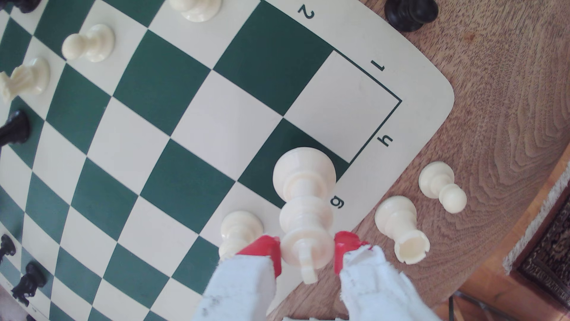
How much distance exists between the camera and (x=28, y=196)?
0.553 ft

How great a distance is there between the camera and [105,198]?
16.9 cm

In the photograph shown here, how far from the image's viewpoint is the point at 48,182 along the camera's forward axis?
6.50 inches

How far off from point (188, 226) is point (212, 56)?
8.4 cm

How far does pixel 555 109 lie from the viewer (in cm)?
15.5

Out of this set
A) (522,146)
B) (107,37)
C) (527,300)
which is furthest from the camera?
(527,300)

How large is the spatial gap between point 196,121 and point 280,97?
0.038 metres

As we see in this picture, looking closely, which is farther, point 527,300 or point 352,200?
point 527,300

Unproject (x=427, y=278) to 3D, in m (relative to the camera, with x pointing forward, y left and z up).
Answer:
(0.193, -0.074, -0.065)

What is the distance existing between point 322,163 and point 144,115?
0.084m

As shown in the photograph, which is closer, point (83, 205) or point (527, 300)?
point (83, 205)

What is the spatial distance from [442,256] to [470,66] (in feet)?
0.345

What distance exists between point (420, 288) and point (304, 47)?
0.486ft

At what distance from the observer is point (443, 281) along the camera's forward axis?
0.639ft

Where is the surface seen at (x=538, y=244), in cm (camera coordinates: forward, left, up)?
(91.8, -77.8, -25.1)

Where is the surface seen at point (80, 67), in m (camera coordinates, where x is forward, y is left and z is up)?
(0.143, 0.109, 0.050)

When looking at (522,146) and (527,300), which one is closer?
(522,146)

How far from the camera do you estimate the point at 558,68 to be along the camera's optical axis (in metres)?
0.146

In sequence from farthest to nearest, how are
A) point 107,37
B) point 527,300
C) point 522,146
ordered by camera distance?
point 527,300
point 522,146
point 107,37

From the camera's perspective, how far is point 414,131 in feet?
0.520

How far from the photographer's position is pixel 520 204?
0.582ft

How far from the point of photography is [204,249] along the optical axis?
0.180 meters

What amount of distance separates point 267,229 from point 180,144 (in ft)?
0.193
